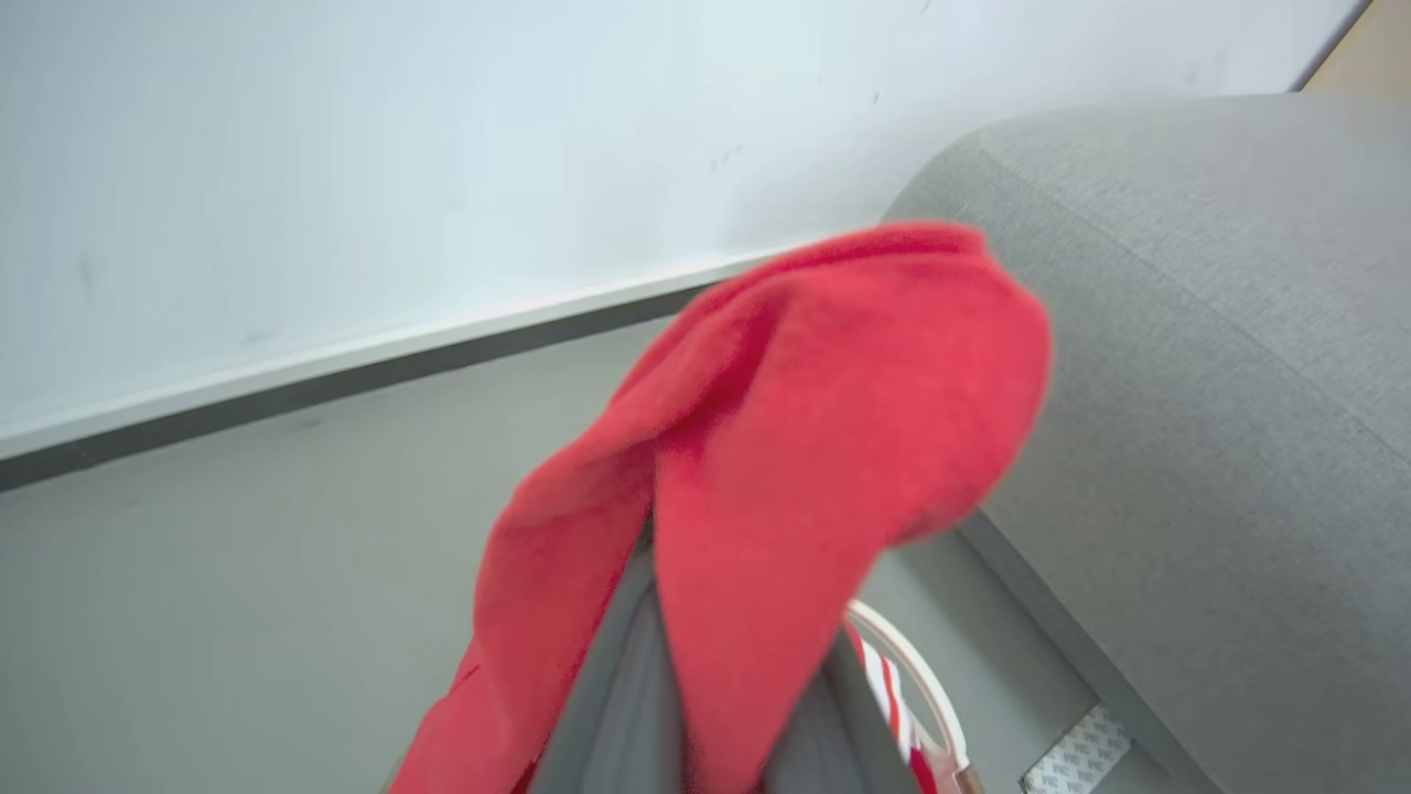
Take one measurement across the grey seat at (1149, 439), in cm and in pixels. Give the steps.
Real span: about 51.3 cm
Endpoints: (1149, 106), (1149, 751)
Span in the image = 751 - 106 = 645 px
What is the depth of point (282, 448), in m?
0.521
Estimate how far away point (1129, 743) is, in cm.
44.7
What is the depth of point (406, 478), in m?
0.520
